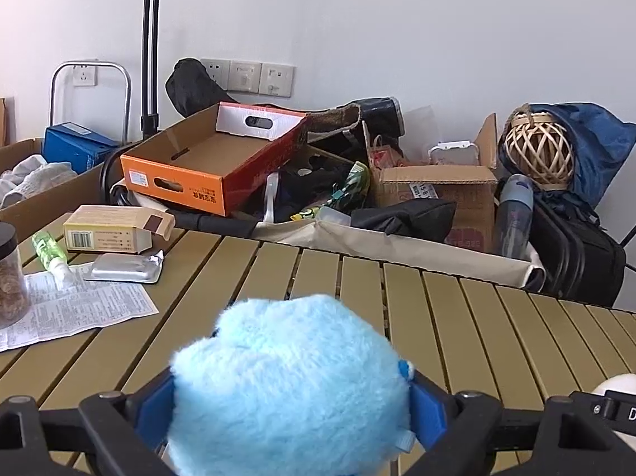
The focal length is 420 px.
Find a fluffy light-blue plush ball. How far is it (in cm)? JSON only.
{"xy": [296, 393], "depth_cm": 11.2}
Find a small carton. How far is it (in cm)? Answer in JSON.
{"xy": [122, 229], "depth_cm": 52.3}
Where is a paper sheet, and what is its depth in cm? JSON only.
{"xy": [88, 304], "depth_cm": 43.1}
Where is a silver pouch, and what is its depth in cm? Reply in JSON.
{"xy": [113, 267], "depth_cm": 49.5}
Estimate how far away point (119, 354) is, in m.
0.37
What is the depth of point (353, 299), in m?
0.51
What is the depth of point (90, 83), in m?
1.07
